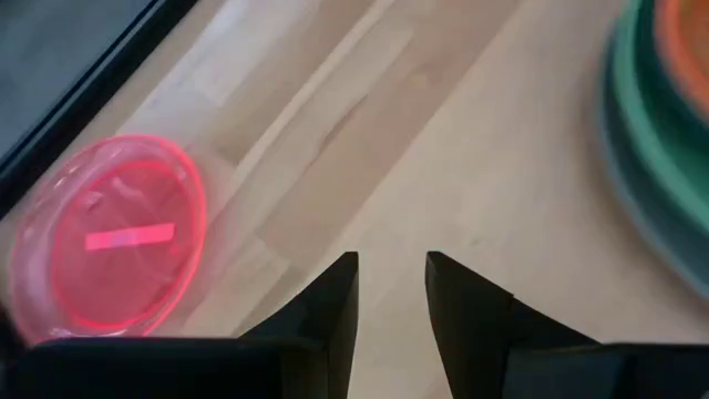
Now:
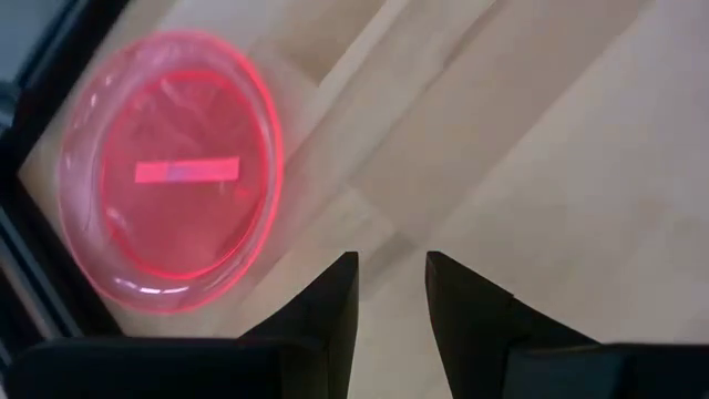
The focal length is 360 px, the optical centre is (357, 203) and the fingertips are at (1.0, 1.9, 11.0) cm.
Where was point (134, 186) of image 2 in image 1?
[83, 253]
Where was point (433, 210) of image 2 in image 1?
[316, 248]
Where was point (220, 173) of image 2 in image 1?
[157, 236]
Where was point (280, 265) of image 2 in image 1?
[201, 307]
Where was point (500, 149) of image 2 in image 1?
[360, 200]
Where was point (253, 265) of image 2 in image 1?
[178, 307]
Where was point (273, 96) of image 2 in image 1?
[202, 177]
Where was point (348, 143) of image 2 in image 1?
[256, 207]
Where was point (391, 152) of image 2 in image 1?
[286, 211]
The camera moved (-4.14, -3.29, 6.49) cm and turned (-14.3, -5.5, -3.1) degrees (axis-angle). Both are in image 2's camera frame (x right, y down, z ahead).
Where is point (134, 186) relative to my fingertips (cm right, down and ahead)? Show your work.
In image 1: (83, 253)
Lens distortion: small
Without the rotation = (83, 253) rotated by (14.3, 5.5, 3.1) degrees = (134, 149)
Disparity in y = 149 - 186 = -37 px
Pixels from centre = 149 - 203 = -54 px
Depth = (focal length × move down - pixels from centre × move ahead) / disparity = (360 × (-3.29) - (-54) × 6.49) / (-37) = (-1184.4 - (-350.46)) / (-37) = -833.94 / (-37) = 22.5 cm
Right of the camera ≈ -14.2 cm
Down from the camera ≈ -1.0 cm
From the fingertips = (right, down, depth) - fingertips = (-14.2, -1.0, 22.5) - (1.0, 1.9, 11.0) = (-15.2, -2.9, 11.5) cm
Between the fingers? no
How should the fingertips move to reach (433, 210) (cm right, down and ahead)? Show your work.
In image 1: (316, 248)
Lens distortion: small
Without the rotation = (316, 248) rotated by (14.3, 5.5, 3.1) degrees = (351, 156)
Disparity in x = 351 - 433 = -82 px
Pixels from centre = 351 - 357 = -6 px
Depth = (focal length × move right - pixels from centre × move ahead) / disparity = (360 × (-4.14) - (-6) × 6.49) / (-82) = (-1490.4 - (-38.94)) / (-82) = -1451.46 / (-82) = 17.7 cm
Right of the camera = (x - centre x) × depth / focal length = (433 - 357) × 17.7 / 360 = 3.7 cm
Down from the camera = (y - centre y) × depth / focal length = (210 - 203) × 17.7 / 360 = 0.3 cm
From the fingertips = (right, down, depth) - fingertips = (3.7, 0.3, 17.7) - (1.0, 1.9, 11.0) = (2.7, -1.6, 6.7) cm
Between the fingers? no
